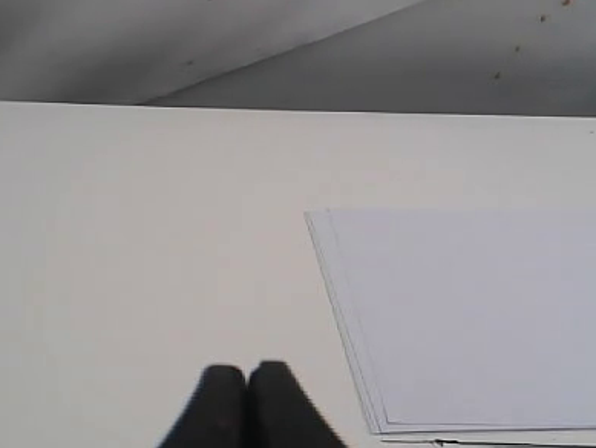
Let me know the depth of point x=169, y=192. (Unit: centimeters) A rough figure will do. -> 55
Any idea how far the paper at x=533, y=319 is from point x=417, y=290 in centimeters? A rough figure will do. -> 7
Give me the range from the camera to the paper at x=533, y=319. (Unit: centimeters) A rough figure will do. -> 46
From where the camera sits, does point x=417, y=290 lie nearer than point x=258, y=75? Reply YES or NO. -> YES.
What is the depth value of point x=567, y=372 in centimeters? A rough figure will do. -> 43
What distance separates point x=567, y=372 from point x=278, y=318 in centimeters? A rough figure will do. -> 16
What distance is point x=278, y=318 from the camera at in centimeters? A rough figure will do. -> 44
